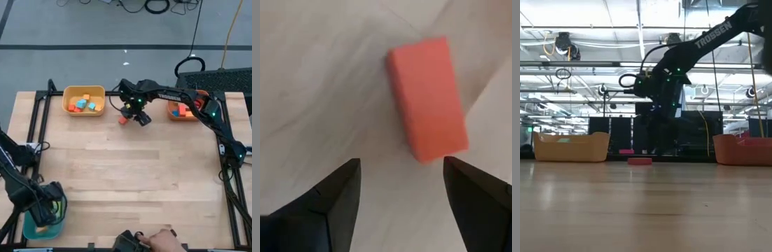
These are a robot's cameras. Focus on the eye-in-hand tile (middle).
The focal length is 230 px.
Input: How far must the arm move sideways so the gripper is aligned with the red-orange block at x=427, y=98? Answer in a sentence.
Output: Seen from the wrist camera, the red-orange block at x=427, y=98 is offset from the fingertips by 1.4 centimetres to the right.
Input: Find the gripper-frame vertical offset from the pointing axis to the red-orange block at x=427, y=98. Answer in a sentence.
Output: The tool-frame vertical offset from the gripper line to the red-orange block at x=427, y=98 comes out to 2.9 centimetres up.
